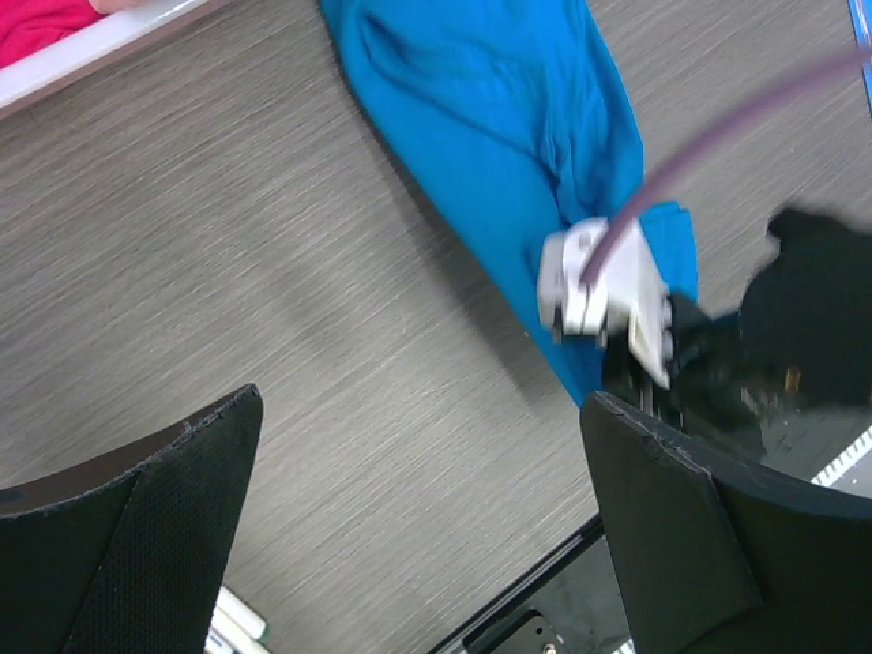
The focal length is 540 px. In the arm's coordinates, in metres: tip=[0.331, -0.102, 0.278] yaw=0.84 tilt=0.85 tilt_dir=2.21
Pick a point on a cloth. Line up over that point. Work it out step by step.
Cloth: at (497, 101)
Going straight down, the gripper lands at: (349, 336)
Offset right in the image ≈ 0.108 m
Offset up in the image ≈ 0.176 m
Image right, in the arm's axes = (cos(yaw), sin(yaw)) = (cos(0.84), sin(0.84)) = (0.667, 0.745)
Image up, in the arm's axes = (-sin(yaw), cos(yaw)) = (-0.745, 0.667)
Move = offset right × image right + offset up × image up = 0.108 × (0.667, 0.745) + 0.176 × (-0.745, 0.667) = (-0.059, 0.198) m
Goal = tip + move = (0.331, -0.102) + (-0.059, 0.198) = (0.272, 0.096) m
Distance to move = √((-0.059)² + 0.198²) = 0.207 m
Lined up before moving (within 0.02 m)? 0.207 ≥ 0.02, so no
